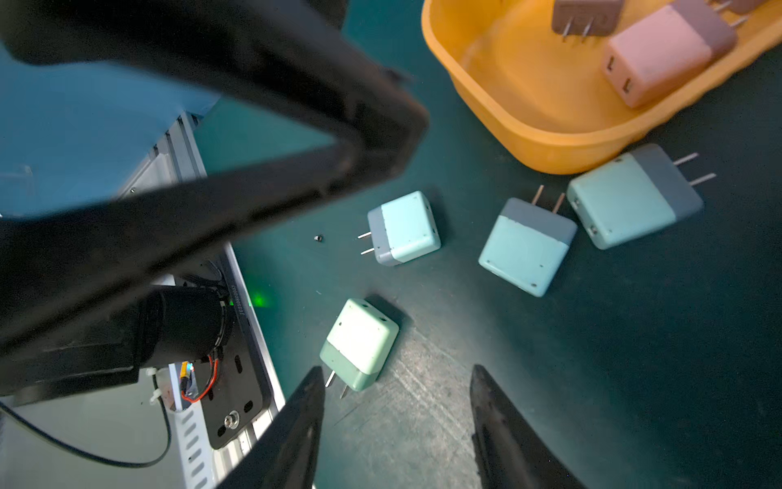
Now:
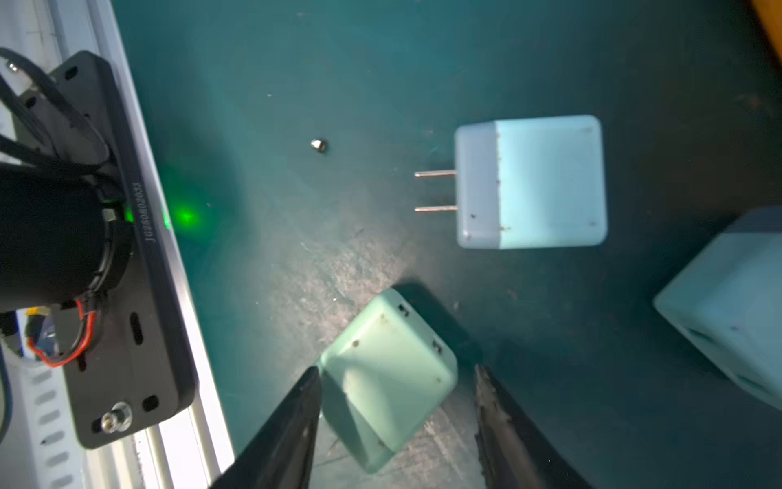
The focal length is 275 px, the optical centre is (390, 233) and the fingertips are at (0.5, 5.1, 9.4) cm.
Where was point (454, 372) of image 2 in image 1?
[396, 330]
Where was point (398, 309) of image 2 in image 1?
[360, 305]
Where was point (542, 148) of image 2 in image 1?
[400, 210]
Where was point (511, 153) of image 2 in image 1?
[388, 216]
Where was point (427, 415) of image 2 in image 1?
[387, 358]
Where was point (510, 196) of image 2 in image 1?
[391, 234]
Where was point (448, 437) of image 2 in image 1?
[406, 376]
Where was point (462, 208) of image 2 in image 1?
[374, 246]
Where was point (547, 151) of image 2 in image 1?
[402, 211]
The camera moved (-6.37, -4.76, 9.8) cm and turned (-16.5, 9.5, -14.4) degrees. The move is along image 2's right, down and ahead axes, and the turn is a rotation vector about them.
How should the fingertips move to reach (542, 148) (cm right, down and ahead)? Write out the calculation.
Match in image 1: (400, 210)
Lens distortion: small
With the camera's turn undone = (400, 210) rotated by (16.5, -9.5, 14.4) degrees = (370, 124)
Disparity in x = 370 - 542 = -172 px
Pixels from centre = 370 - 390 = -20 px
Depth = (focal length * move right - pixels from centre * move ahead) / disparity = (275 * (-6.37) - (-20) * 9.8) / (-172) = (-1751.75 - (-196)) / (-172) = -1555.75 / (-172) = 9.0 cm
Right of the camera ~ 5.0 cm
Down from the camera ~ -2.6 cm
Offset = (right, down, depth) - fingertips = (5.0, -2.6, 9.0) - (0.5, 5.1, 9.4) = (4.5, -7.7, -0.4) cm
If I closed now, would that point be between the fingertips? no
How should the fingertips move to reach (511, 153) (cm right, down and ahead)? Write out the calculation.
Match in image 1: (388, 216)
Lens distortion: small
With the camera's turn undone = (388, 216) rotated by (16.5, -9.5, 14.4) degrees = (356, 127)
Disparity in x = 356 - 511 = -155 px
Pixels from centre = 356 - 390 = -34 px
Depth = (focal length * move right - pixels from centre * move ahead) / disparity = (275 * (-6.37) - (-34) * 9.8) / (-155) = (-1751.75 - (-333.2)) / (-155) = -1418.55 / (-155) = 9.2 cm
Right of the camera ~ 4.1 cm
Down from the camera ~ -2.5 cm
Offset = (right, down, depth) - fingertips = (4.1, -2.5, 9.2) - (0.5, 5.1, 9.4) = (3.6, -7.6, -0.2) cm
If I closed now, would that point be between the fingertips? no
